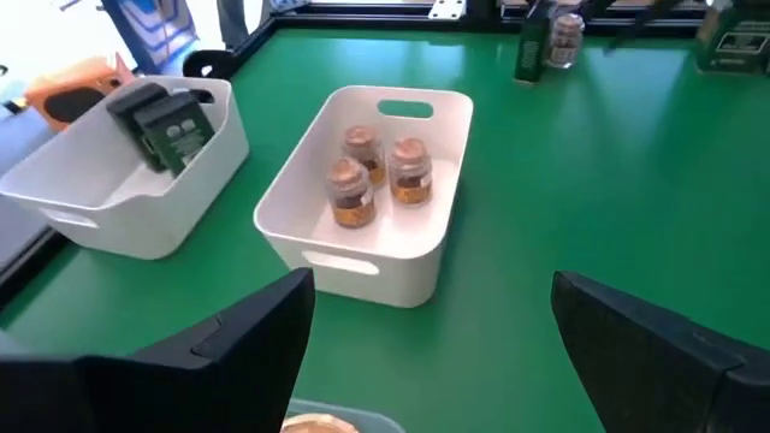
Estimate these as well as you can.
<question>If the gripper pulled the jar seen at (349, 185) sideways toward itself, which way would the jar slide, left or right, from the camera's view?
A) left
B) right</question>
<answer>B)</answer>
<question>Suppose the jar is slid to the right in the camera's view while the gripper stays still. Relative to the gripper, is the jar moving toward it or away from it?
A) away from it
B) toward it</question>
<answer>B)</answer>
